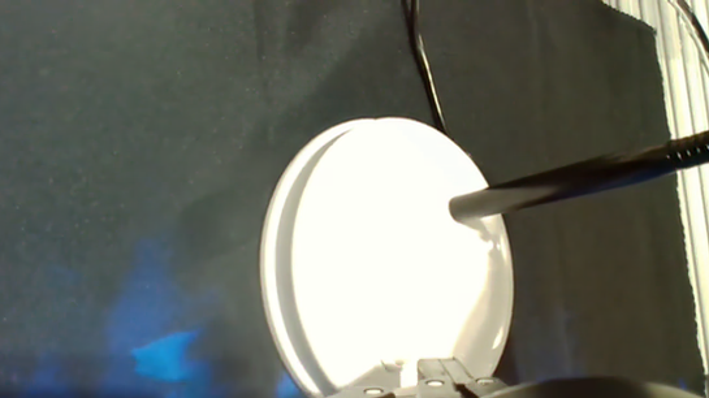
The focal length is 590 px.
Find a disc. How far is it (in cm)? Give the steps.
Position in the image: (379, 254)
Endpoints: (365, 118), (398, 367)
Apparent span = √((398 - 365)² + (367 - 118)²) = 251 px
Real span ≈ 10.9 cm
Depth = focal length × real span / apparent span = 590 × 10.9 / 251 = 25.6 cm
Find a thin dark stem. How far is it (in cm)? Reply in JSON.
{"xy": [593, 176], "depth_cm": 22.0}
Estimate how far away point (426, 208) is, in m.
0.27
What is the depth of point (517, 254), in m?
0.36
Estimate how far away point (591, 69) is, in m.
0.45
